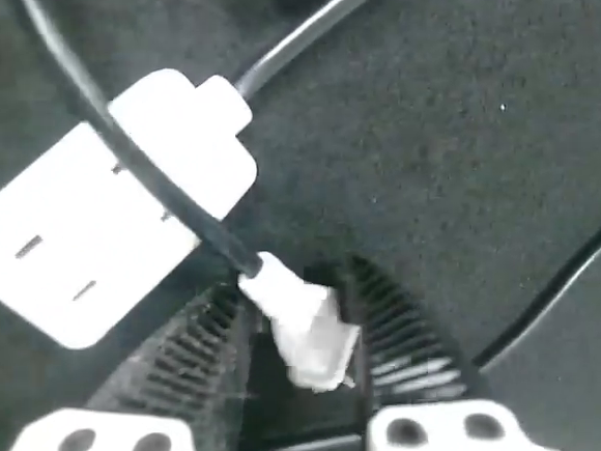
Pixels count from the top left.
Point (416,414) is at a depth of 0.078 m.
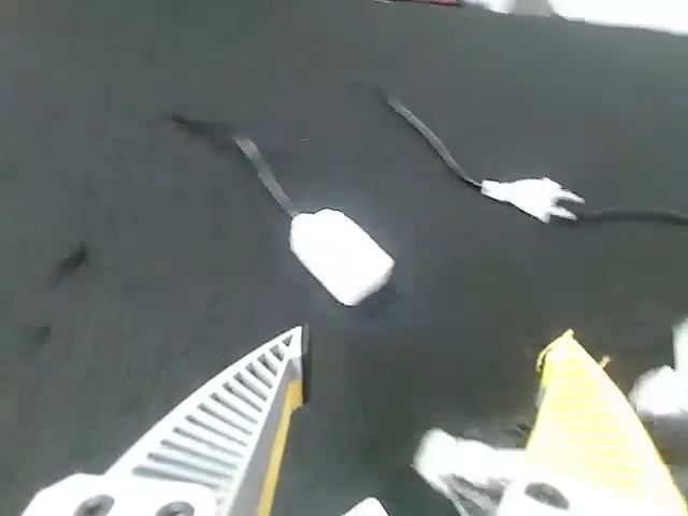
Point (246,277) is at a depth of 0.264 m.
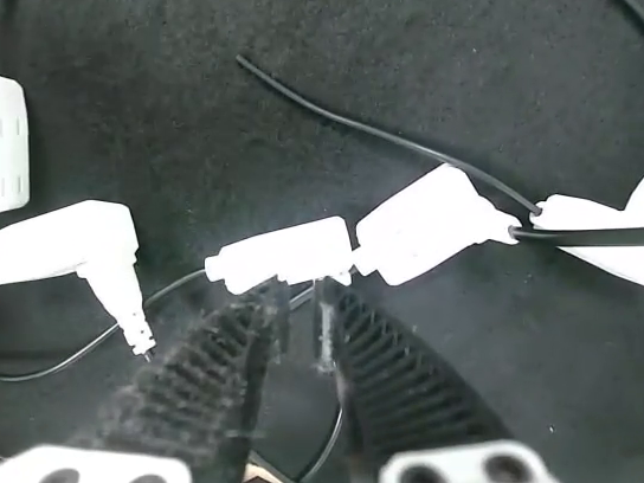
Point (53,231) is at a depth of 0.196 m.
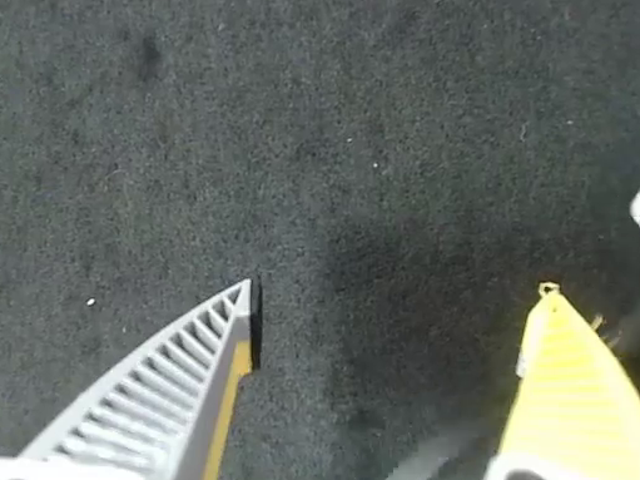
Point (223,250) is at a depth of 0.155 m.
